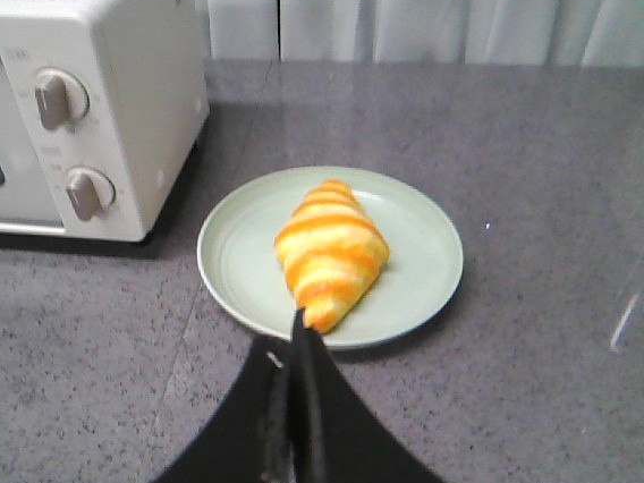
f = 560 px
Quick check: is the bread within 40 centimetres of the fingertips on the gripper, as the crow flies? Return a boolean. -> true
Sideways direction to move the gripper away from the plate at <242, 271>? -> right
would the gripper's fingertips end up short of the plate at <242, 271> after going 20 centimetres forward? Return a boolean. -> true
